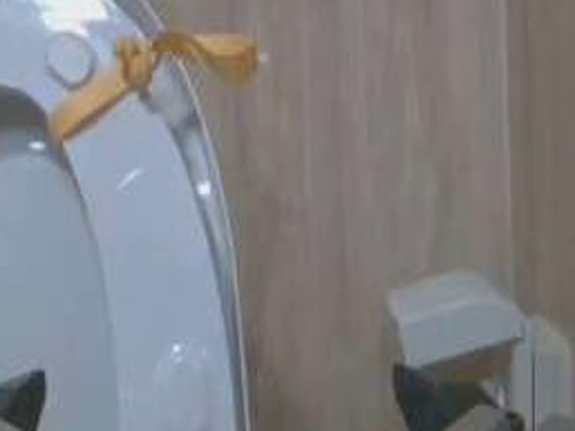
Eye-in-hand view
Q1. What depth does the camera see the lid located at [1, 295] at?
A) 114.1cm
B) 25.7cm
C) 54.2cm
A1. C)

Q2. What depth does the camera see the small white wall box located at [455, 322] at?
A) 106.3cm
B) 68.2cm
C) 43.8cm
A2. B)

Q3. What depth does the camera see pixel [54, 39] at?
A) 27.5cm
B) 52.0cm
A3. B)

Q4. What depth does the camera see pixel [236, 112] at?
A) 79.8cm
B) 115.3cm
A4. A)

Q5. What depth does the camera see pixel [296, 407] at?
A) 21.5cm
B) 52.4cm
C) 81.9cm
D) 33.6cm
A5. C)

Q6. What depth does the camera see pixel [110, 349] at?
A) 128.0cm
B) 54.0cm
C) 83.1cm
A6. B)

